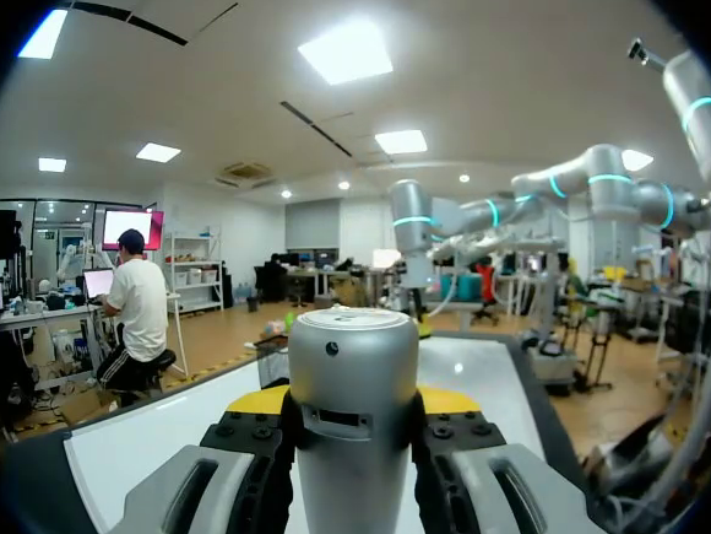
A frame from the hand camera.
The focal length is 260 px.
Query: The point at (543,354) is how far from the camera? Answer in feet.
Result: 5.2
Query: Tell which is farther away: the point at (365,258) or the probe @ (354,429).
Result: point at (365,258)
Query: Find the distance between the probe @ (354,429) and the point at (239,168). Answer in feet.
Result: 15.3
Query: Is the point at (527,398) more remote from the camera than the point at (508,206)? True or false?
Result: False.
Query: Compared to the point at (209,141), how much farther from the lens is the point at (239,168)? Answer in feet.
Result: 3.7
